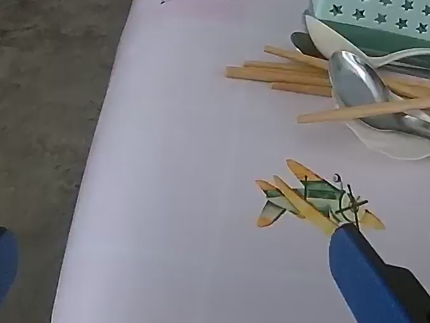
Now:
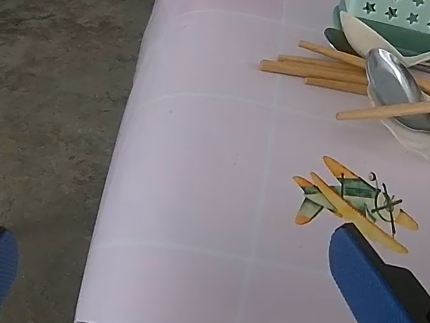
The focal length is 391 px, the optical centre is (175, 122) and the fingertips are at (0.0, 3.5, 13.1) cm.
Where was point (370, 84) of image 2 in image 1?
[334, 86]
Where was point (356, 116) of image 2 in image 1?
[319, 119]
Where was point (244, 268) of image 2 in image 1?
[208, 271]
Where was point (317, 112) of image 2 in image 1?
[282, 116]
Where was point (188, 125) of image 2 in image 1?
[153, 133]
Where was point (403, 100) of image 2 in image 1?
[369, 101]
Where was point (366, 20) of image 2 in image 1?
[332, 22]
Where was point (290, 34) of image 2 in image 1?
[258, 39]
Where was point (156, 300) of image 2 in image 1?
[125, 303]
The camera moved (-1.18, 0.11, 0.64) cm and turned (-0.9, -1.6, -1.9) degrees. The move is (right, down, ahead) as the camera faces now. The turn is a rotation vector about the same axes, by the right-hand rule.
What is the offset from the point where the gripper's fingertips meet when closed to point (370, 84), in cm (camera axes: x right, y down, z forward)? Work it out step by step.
Same point in image 1: (334, 86)
Lens distortion: too large to triangulate
Depth ≈ 20.1 cm
Right of the camera ≈ 11.1 cm
Down from the camera ≈ -2.2 cm
From the fingertips = (right, down, depth) − fingertips = (11.1, -2.2, 20.1) − (0.0, 3.5, 13.1) = (11.1, -5.7, 7.0) cm
Between the fingers? no
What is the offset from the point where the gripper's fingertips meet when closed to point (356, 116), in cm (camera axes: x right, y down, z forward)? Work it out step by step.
Same point in image 1: (319, 119)
Lens distortion: too large to triangulate
Depth ≈ 19.1 cm
Right of the camera ≈ 9.6 cm
Down from the camera ≈ -0.3 cm
From the fingertips = (right, down, depth) − fingertips = (9.6, -0.3, 19.1) − (0.0, 3.5, 13.1) = (9.6, -3.8, 6.0) cm
Between the fingers? no
